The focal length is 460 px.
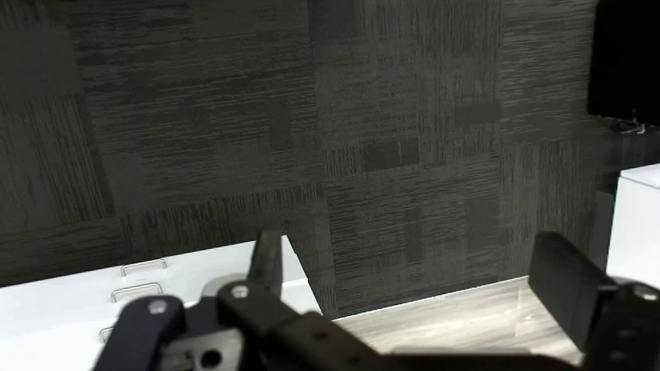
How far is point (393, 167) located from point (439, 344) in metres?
0.759

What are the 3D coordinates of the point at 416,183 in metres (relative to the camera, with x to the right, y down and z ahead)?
(0.294, -0.006, 1.582)

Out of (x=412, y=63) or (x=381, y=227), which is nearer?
(x=412, y=63)

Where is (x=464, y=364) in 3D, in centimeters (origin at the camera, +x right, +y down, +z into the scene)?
(2.7, 3.6, 9.3)

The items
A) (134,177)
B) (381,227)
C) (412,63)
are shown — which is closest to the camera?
(134,177)

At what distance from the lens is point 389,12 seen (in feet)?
4.570

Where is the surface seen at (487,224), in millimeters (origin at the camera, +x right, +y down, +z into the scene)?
(572, 142, 1700)

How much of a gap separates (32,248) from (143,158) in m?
0.419

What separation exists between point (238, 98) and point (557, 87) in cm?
108.6

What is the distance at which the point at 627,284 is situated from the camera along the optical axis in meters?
0.121

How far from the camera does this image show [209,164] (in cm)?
138.2

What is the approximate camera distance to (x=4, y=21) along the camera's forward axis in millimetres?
1144

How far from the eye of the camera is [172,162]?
135.3 centimetres

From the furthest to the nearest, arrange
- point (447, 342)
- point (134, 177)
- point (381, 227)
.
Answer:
point (447, 342) > point (381, 227) > point (134, 177)

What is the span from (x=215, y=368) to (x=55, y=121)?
1351mm

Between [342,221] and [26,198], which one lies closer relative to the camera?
[26,198]

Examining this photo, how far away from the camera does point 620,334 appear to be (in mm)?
93

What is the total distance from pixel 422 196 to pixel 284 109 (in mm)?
566

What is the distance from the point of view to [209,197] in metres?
1.411

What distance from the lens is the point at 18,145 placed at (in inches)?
48.69

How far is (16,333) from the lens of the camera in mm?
997

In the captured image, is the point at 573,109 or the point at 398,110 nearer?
the point at 398,110

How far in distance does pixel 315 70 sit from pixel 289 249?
1.750 ft
